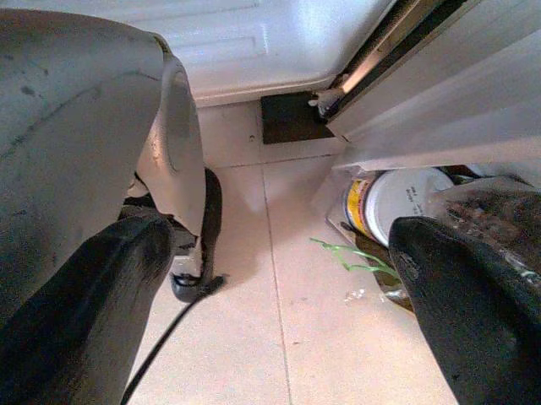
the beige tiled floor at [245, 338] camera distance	57.5 cm.
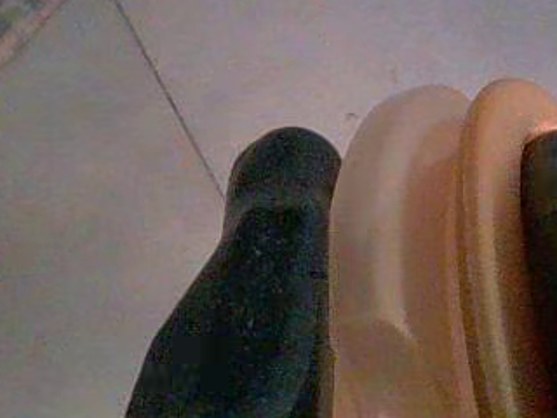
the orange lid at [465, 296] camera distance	6.9 cm.
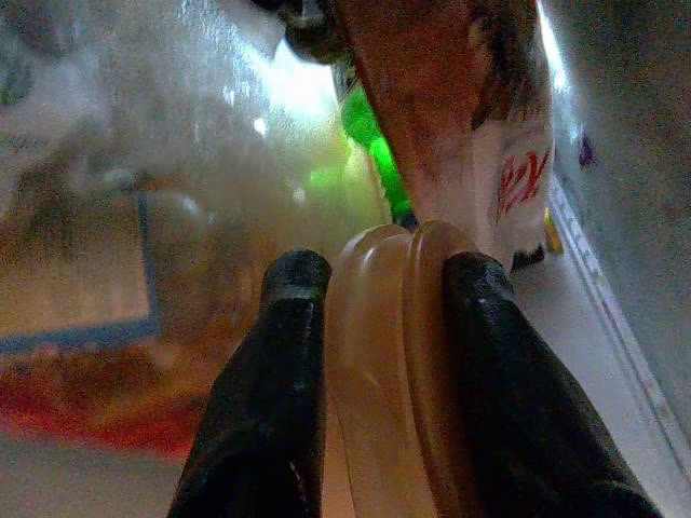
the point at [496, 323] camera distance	6.8 cm.
